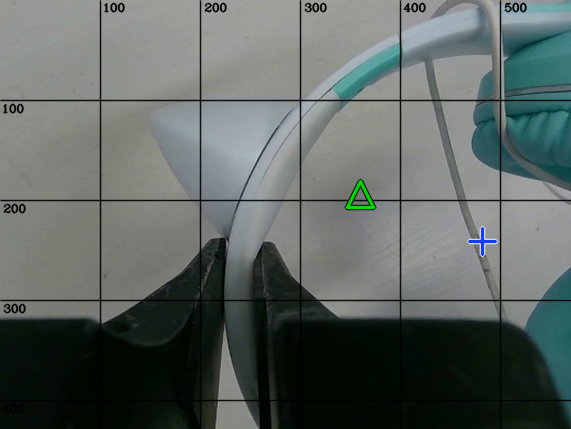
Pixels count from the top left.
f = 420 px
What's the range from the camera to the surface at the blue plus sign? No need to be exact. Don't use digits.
thirty-four centimetres

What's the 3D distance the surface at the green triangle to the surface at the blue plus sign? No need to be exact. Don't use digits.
ten centimetres

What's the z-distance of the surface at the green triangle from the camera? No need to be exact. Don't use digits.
thirty-two centimetres

